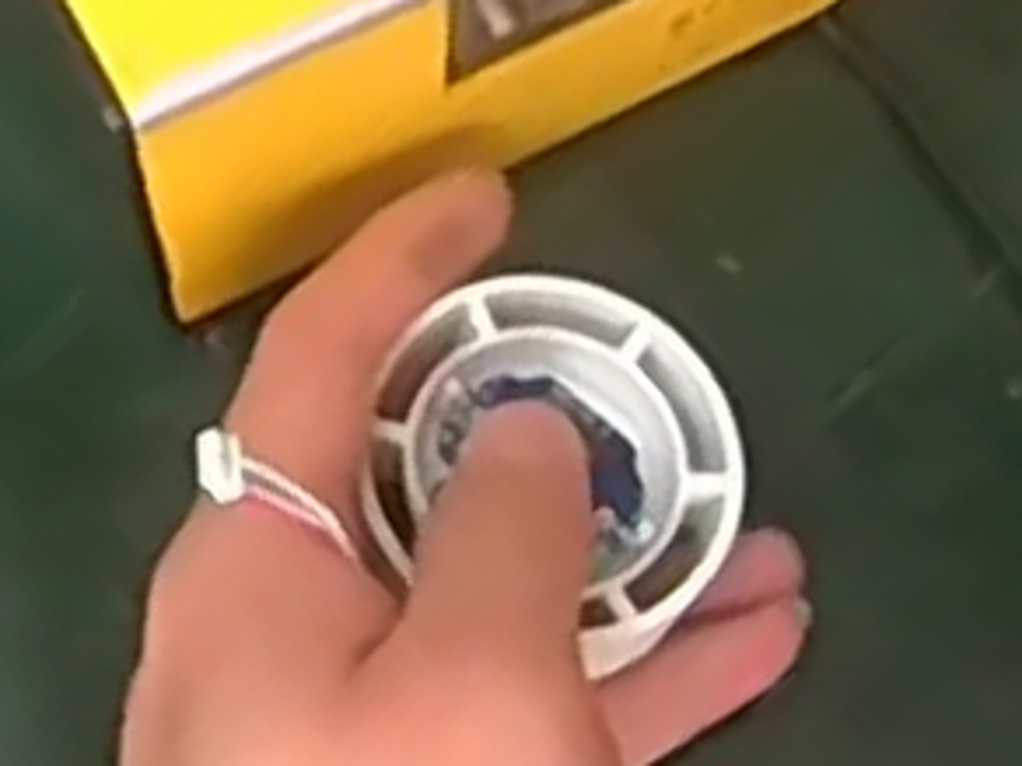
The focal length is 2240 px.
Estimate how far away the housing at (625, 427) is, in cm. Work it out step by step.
Edges: (389, 362), (734, 554)
Real size ≈ 5.4 cm
Size in pixels = √((734 − 389)² + (554 − 362)²) = 395 px
Depth = focal length × real size / size in pixels = 2240 × 5.4 / 395 = 30.6 cm
